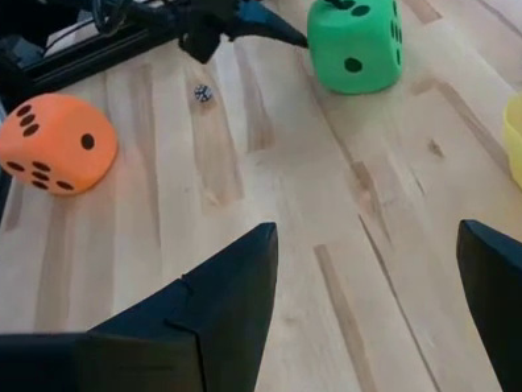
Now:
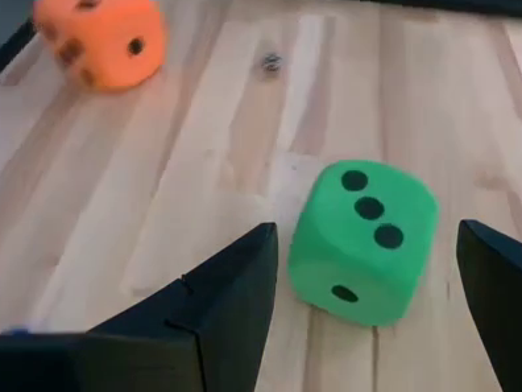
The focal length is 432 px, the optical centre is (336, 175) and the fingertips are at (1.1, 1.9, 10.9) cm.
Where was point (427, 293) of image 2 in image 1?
[406, 201]
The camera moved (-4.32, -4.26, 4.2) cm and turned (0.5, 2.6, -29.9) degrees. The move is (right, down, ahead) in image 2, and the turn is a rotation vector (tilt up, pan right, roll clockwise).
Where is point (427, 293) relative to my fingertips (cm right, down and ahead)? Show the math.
In image 1: (406, 201)
Lens distortion: small
With the camera's turn undone = (406, 201) rotated by (-0.5, -2.6, 29.9) degrees = (364, 231)
Shift in x = 364 - 427 = -63 px
Pixels from centre = 364 - 336 = 28 px
Depth = (focal length * move right - pixels from centre * move ahead) / shift = (432 * (-4.32) - 28 * 4.2) / (-63) = (-1866.24 - 117.6) / (-63) = -1983.84 / (-63) = 31.5 cm
Right of the camera = (x - centre x) * depth / focal length = (427 - 336) * 31.5 / 432 = 6.6 cm
Down from the camera = (y - centre y) * depth / focal length = (293 - 175) * 31.5 / 432 = 8.6 cm
Offset = (right, down, depth) - fingertips = (6.6, 8.6, 31.5) - (1.1, 1.9, 10.9) = (5.5, 6.7, 20.6) cm
If I closed now, would that point be between the fingertips? no
